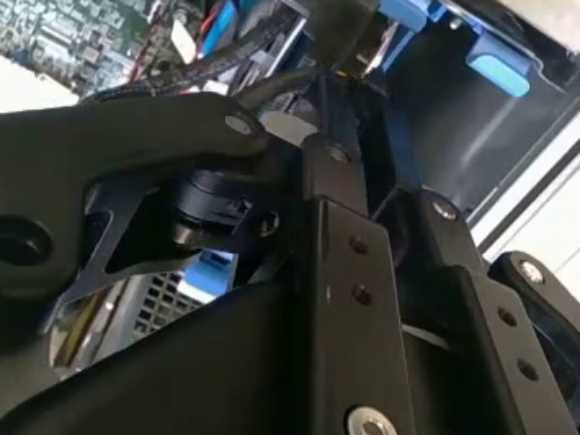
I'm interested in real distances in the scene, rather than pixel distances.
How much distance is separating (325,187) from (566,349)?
0.048m

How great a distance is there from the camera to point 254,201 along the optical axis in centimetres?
11.0

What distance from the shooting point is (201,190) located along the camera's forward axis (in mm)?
106

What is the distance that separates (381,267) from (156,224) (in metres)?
0.038

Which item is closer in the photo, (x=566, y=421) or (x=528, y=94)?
(x=566, y=421)

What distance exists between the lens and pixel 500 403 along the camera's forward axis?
0.262 feet

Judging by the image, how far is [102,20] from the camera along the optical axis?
0.302 m

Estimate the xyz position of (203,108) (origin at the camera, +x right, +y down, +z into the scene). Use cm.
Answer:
(-1.5, -1.8, 11.0)

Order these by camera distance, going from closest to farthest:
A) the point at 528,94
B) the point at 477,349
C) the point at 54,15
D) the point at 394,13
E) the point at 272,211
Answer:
1. the point at 477,349
2. the point at 272,211
3. the point at 394,13
4. the point at 528,94
5. the point at 54,15

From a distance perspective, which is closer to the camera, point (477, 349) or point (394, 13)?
point (477, 349)

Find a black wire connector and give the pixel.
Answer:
(350, 26)

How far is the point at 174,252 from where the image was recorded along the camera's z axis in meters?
0.109

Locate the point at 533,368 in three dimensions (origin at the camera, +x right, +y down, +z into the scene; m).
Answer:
(0.033, 0.020, 0.087)

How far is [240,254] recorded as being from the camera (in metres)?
0.114

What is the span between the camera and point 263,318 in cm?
8.7

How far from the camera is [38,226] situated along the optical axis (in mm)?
75

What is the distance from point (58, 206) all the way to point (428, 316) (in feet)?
0.192

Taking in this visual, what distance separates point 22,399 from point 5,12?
0.925 feet
